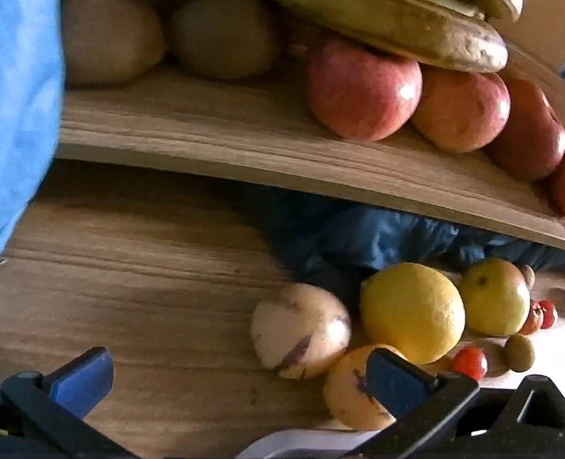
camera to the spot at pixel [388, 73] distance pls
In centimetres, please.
Estimated at 17.1 cm.
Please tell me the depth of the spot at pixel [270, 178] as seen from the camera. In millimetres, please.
I'd say 189 mm.
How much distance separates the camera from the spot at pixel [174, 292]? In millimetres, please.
It's roughly 206 mm from the lens.
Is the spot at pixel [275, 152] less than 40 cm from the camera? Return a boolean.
True
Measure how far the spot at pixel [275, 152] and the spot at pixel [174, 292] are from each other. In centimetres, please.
Around 9.1 cm, point to point.
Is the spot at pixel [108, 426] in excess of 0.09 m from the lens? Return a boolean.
True
